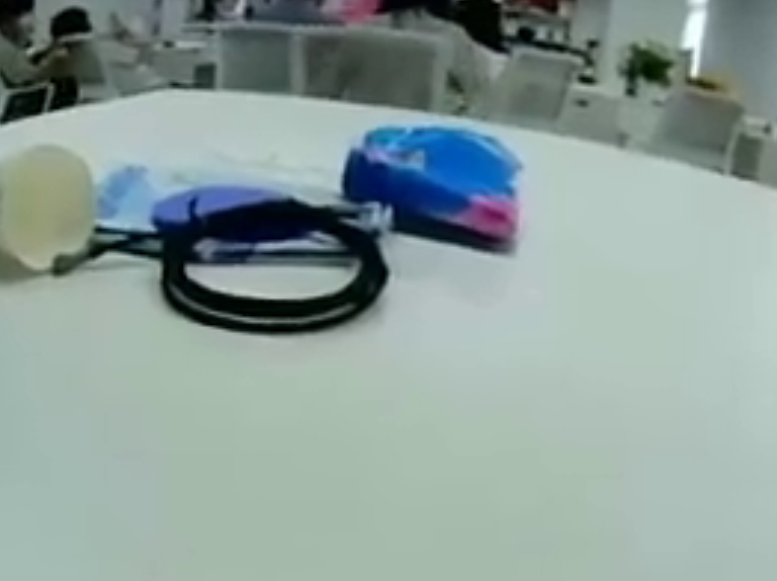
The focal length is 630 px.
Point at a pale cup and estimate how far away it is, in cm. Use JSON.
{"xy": [22, 206], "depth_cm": 33.5}
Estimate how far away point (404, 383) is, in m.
0.28
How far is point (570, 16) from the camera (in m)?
4.88
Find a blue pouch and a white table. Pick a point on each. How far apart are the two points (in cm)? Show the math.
Blue pouch: at (431, 179), depth ~ 44.1 cm
White table: at (757, 410), depth ~ 27.4 cm
Difference across the image ~ 21.6 cm
Depth difference = 44.1 - 27.4 = 16.7 cm
Straight-line distance = sqrt(difference across the image**2 + depth difference**2) = sqrt(21.6**2 + 16.7**2) = 27.3 cm
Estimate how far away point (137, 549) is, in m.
0.18
